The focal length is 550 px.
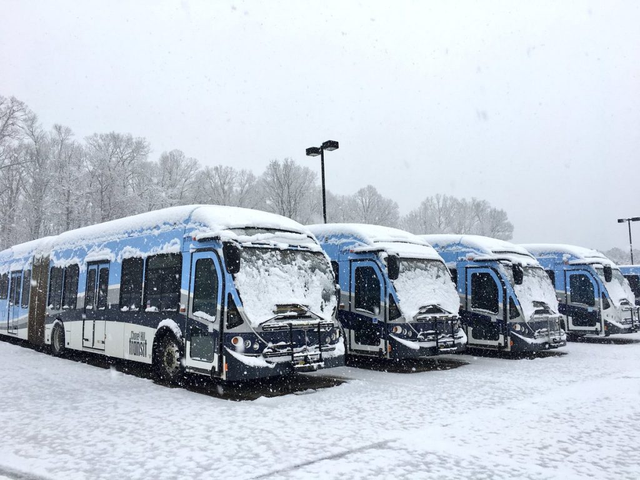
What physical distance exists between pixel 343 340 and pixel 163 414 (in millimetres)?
3675

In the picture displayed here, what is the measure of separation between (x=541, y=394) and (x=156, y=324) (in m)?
7.16

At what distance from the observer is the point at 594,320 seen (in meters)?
18.2

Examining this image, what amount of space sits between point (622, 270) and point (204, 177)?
1392 inches

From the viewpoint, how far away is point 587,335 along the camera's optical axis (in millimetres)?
21984

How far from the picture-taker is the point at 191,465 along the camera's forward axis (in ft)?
18.5

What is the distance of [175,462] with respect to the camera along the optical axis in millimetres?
5766

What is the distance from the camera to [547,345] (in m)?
14.2

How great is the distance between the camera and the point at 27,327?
1733 centimetres

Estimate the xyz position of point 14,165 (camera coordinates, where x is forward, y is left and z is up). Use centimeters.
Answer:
(3528, 1956, 478)

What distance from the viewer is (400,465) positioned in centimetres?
561

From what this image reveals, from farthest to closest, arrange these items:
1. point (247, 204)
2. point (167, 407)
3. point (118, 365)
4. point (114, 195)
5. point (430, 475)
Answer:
point (247, 204) > point (114, 195) > point (118, 365) > point (167, 407) > point (430, 475)

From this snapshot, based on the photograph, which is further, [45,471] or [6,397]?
[6,397]

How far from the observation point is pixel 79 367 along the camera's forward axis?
1317 centimetres

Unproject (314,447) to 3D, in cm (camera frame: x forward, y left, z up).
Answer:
(627, 7, -235)

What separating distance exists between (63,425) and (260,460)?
3.19m

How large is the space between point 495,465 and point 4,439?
570 centimetres

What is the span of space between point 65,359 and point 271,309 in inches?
326

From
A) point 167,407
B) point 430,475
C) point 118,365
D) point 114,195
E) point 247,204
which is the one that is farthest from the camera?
point 247,204

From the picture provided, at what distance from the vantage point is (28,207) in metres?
40.6

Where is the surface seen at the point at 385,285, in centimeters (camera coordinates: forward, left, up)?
(1226, -145, -101)

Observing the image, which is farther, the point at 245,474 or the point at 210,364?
the point at 210,364

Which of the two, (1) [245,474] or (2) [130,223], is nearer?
(1) [245,474]
